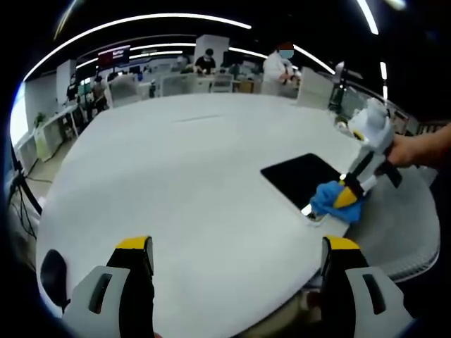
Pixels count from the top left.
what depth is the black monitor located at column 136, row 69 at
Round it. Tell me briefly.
I'd estimate 315 cm.
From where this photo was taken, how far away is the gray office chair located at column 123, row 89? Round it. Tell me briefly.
Looks like 131 cm.
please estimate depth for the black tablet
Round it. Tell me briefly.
Around 31 cm.
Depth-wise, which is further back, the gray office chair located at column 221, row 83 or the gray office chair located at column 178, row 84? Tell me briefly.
The gray office chair located at column 221, row 83 lies farther out.
